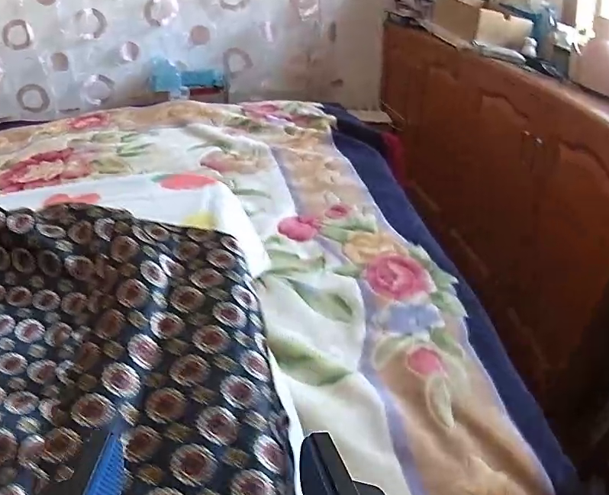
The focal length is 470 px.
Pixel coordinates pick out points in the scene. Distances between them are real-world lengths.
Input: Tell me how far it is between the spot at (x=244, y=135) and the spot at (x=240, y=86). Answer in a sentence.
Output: Between the spot at (x=244, y=135) and the spot at (x=240, y=86), the distance is 0.9 m.
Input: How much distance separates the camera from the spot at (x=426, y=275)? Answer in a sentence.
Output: Seen from the camera, the spot at (x=426, y=275) lies at a depth of 0.7 m.
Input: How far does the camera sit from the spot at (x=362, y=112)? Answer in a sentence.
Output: The z-distance from the camera to the spot at (x=362, y=112) is 1.9 m.
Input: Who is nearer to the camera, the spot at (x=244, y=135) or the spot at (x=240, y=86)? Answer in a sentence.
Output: The nearer to the camera, of the spot at (x=244, y=135) and the spot at (x=240, y=86), is the spot at (x=244, y=135).
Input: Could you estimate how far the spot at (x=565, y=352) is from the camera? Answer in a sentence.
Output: The spot at (x=565, y=352) lies at roughly 1.0 m from the camera.
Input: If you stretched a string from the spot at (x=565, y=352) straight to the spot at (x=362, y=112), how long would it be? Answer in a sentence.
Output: Measured in 3D, the distance from the spot at (x=565, y=352) to the spot at (x=362, y=112) is 1.3 m.
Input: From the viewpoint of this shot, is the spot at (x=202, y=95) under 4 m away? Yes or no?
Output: Yes.
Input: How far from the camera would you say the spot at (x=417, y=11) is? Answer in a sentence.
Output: From where the picture was taken, the spot at (x=417, y=11) is about 1.6 m away.
